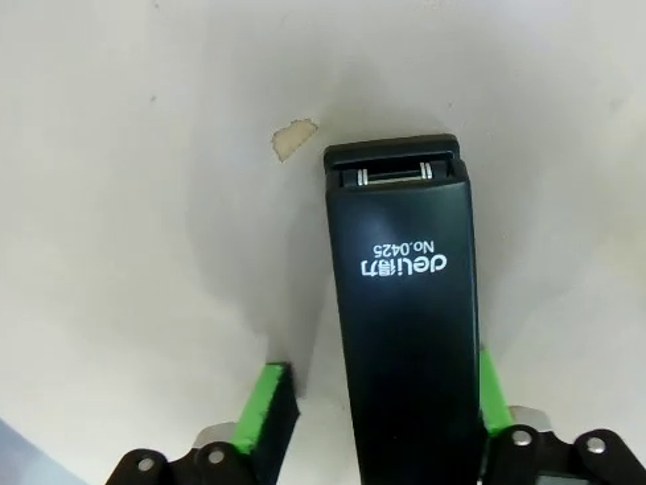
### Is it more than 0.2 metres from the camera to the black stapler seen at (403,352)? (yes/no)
no

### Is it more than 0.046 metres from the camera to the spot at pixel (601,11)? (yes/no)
yes

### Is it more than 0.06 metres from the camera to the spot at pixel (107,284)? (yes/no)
yes

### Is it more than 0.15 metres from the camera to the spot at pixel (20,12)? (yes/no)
no

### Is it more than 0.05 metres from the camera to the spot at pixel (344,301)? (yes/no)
yes

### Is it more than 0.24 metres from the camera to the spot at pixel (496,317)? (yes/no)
no

